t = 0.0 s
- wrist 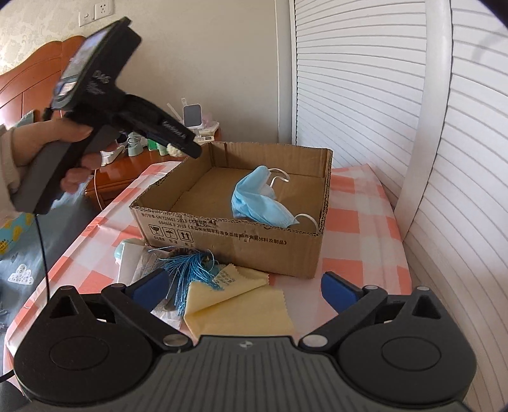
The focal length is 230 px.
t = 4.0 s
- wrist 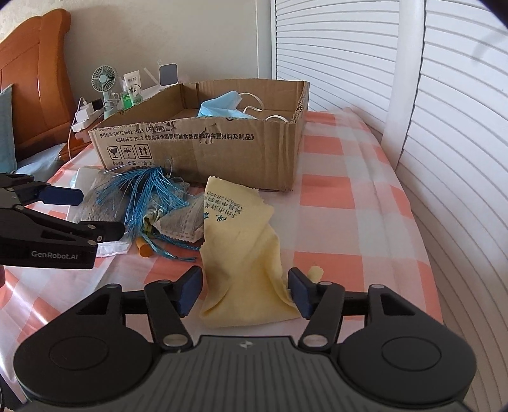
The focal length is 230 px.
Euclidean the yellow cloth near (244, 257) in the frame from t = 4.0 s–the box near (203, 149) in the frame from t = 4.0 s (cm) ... 13.6
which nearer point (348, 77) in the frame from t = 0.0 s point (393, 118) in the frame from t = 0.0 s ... point (393, 118) in the frame from t = 0.0 s
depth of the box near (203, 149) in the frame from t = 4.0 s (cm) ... 22.4
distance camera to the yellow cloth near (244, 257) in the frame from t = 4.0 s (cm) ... 12.9
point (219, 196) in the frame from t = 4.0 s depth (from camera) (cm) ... 17.2
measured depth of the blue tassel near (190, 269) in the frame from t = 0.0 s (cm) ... 26.1
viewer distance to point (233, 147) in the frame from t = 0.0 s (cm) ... 47.2
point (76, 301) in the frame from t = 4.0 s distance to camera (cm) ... 15.7
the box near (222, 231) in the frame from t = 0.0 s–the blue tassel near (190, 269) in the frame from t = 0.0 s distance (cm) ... 5.8
